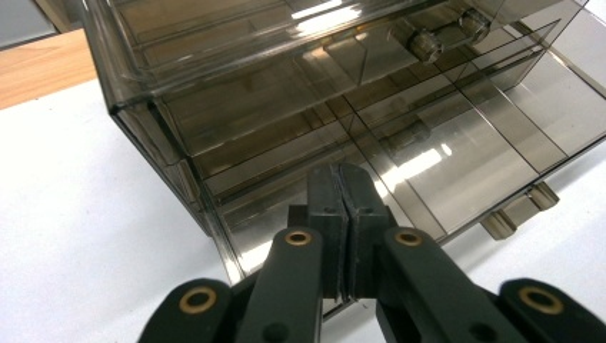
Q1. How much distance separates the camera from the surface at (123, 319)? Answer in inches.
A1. 5.8 inches

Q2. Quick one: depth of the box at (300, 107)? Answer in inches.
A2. 4.5 inches

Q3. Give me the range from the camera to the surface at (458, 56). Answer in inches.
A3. 6.3 inches

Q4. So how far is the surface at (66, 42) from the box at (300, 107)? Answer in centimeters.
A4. 27.4 centimeters

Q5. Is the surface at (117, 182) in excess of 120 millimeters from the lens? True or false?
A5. True

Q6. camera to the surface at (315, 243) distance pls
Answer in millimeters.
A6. 71 millimeters

